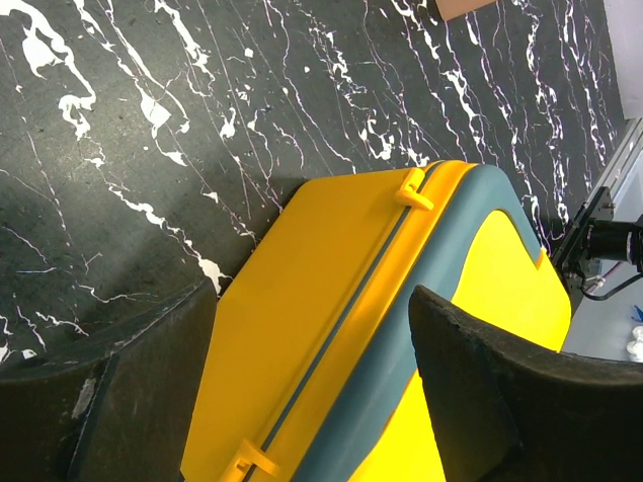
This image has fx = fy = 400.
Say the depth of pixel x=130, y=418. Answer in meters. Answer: 0.083 m from the camera.
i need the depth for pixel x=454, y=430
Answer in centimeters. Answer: I'd estimate 10.0 cm.
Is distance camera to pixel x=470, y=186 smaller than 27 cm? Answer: yes
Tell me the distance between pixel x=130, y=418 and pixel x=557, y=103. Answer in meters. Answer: Estimated: 0.635 m.
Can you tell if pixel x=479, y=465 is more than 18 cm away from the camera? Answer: no
